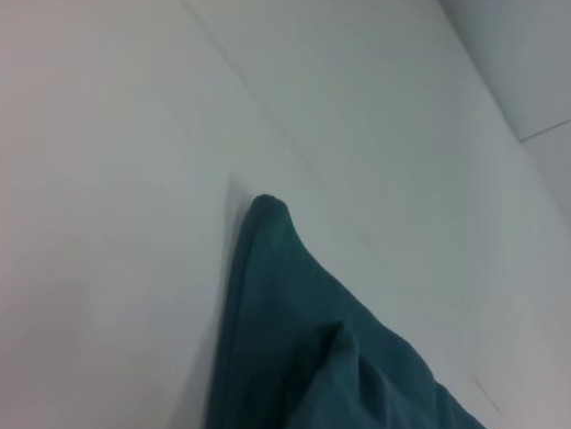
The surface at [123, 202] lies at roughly 224 millimetres from the camera.
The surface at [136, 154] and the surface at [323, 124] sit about 177 millimetres from each other.
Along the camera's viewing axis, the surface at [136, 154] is 240 millimetres out.
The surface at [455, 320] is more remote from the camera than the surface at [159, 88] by 191 millimetres.
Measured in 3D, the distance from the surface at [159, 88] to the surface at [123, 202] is 64 millimetres.
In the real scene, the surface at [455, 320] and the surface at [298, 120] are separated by 188 millimetres, point to point.
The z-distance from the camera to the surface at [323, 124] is 396 millimetres.
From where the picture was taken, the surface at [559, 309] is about 765 millimetres away.
